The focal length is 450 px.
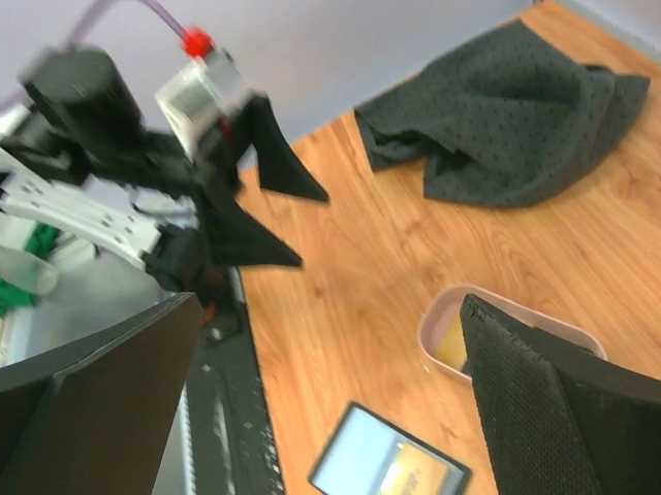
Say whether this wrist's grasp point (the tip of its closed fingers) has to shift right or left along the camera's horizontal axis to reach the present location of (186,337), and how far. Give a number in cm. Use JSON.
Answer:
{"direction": "left", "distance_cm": 4.3}

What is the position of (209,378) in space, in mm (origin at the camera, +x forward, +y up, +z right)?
(648, -191, -175)

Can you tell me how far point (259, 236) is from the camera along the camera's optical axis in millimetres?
371

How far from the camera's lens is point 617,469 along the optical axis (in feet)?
0.205

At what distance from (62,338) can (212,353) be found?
14.65 inches

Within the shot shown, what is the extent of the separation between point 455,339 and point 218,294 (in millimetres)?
372

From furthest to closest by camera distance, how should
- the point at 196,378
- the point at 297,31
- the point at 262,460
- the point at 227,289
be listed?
1. the point at 297,31
2. the point at 227,289
3. the point at 196,378
4. the point at 262,460

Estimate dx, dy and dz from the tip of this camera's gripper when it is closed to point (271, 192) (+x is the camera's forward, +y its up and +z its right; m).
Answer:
(0.315, 0.076, -0.060)

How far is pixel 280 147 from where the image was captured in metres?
0.426

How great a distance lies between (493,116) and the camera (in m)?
0.587

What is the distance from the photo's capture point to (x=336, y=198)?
0.743m

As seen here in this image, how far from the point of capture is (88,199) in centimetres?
60.2

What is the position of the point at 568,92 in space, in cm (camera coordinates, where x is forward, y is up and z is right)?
(55.7, 20.0, 30.6)

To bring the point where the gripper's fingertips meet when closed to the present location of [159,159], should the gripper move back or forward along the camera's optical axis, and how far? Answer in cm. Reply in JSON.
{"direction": "forward", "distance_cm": 23.2}

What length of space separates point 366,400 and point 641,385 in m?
0.495

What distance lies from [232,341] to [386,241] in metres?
0.272

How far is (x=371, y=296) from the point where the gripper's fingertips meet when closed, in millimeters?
472

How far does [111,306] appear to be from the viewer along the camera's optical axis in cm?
83.4

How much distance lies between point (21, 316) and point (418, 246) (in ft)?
2.736

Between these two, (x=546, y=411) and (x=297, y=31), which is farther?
(x=297, y=31)

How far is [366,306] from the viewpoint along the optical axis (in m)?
0.610

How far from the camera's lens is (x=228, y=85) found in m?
0.336

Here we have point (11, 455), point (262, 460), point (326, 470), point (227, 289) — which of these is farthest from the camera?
point (227, 289)

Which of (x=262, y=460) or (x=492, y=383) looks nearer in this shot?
(x=492, y=383)

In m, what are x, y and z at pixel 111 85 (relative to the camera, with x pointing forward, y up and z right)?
(0.332, 0.121, -0.163)

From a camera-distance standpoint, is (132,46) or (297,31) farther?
(297,31)

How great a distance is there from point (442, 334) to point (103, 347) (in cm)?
48.8
